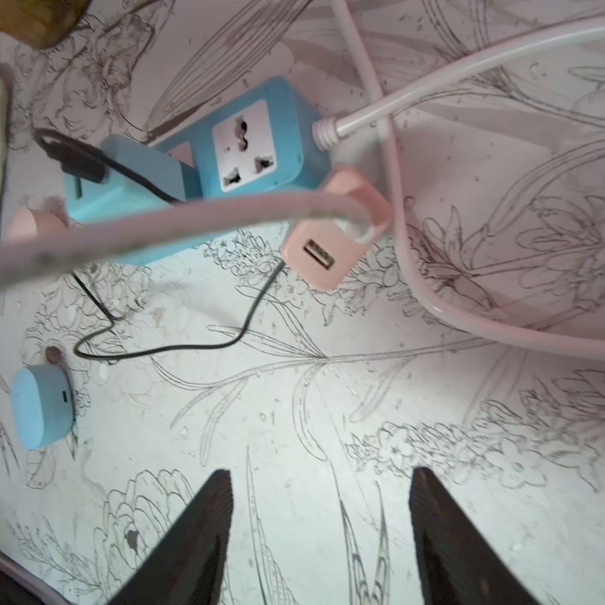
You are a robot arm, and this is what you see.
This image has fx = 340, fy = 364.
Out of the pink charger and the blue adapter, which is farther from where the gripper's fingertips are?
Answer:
blue adapter
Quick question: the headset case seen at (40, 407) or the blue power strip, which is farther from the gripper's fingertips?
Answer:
headset case
